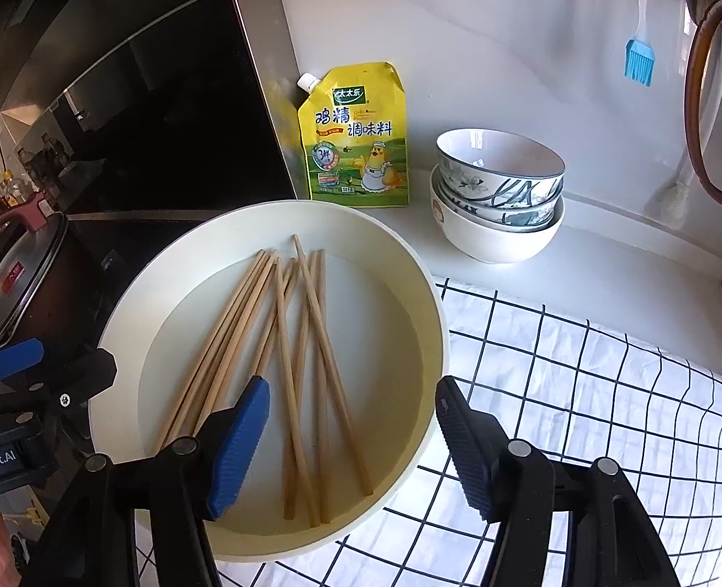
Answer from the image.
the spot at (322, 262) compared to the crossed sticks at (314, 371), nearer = the crossed sticks at (314, 371)
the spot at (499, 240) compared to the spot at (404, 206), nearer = the spot at (499, 240)
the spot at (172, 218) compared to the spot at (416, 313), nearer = the spot at (416, 313)
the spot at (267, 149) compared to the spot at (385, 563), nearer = the spot at (385, 563)
